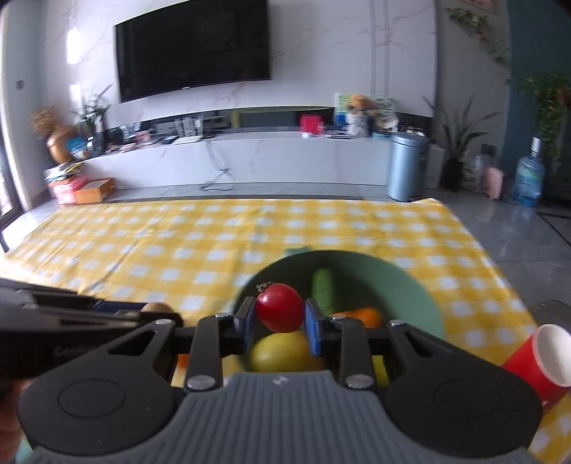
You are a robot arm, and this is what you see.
What depth would a depth sensor at the camera report for point (204, 36)?
Looks like 1.41m.

Work out which of point (183, 107) and point (425, 392) is closer to the camera.
The nearer one is point (425, 392).

What's the camera depth reading for point (375, 155)?
1.66m, roughly.

